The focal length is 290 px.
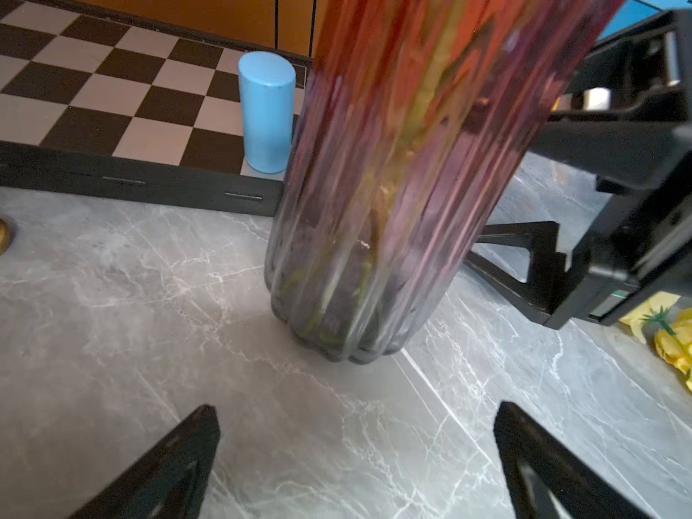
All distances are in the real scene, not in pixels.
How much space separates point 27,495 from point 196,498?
0.103 metres

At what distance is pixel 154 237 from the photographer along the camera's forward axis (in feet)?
0.643

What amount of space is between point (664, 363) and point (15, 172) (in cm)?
48.1

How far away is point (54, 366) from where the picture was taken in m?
0.152

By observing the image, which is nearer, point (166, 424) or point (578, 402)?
point (166, 424)

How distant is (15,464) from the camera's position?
13.2 cm

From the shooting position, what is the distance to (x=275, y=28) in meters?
0.310

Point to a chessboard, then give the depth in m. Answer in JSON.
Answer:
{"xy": [87, 98], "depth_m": 0.194}

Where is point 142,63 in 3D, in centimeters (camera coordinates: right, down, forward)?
(-15.1, -13.7, 22.2)

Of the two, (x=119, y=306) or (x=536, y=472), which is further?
(x=119, y=306)

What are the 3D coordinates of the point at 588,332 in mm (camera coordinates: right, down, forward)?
(198, 56, 228)

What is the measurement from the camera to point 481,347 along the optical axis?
203 mm

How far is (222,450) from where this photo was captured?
0.147 metres

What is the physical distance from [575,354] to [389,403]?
15.6cm

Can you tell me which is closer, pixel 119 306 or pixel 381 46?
pixel 381 46

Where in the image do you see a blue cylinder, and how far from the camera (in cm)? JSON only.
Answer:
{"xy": [266, 111], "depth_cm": 16.0}

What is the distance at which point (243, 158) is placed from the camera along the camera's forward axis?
7.71 inches

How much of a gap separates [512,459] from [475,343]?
5.05 inches

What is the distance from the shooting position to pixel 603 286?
0.133 metres
